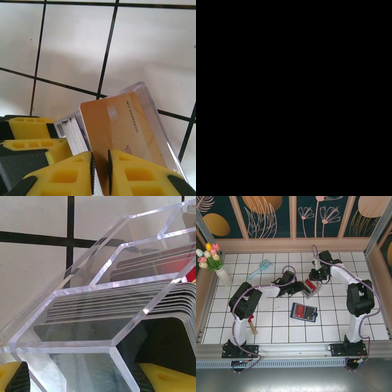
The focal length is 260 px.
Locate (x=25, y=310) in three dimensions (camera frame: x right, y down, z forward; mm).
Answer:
(-29, 7, 104)

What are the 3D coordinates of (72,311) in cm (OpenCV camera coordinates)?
(-0.9, 0.6, 9.1)

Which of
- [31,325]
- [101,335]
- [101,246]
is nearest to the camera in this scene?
[101,335]

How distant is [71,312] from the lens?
0.300 feet

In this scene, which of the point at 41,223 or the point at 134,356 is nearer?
the point at 134,356

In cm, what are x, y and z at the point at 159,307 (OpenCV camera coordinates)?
(1.8, 0.4, 7.9)

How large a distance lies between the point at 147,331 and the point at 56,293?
1.81 inches

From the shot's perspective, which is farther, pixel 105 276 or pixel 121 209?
pixel 121 209

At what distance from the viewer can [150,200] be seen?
156 millimetres

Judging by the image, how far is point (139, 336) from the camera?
3.12 inches

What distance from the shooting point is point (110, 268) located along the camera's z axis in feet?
0.350

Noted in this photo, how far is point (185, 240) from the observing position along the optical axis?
3.89 inches

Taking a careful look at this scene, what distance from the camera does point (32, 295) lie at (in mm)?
106

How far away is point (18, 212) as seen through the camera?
97 millimetres

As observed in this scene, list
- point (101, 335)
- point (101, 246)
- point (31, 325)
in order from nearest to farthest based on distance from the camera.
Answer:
point (101, 335) < point (31, 325) < point (101, 246)

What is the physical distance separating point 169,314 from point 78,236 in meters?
0.062

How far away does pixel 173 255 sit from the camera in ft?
0.308

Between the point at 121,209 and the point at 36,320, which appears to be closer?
the point at 36,320

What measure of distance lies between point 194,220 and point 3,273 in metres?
0.081

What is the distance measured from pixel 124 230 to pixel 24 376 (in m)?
0.085

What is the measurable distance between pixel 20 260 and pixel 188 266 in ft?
0.199

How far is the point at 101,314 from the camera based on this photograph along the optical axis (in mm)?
83

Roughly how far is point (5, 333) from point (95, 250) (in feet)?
0.188
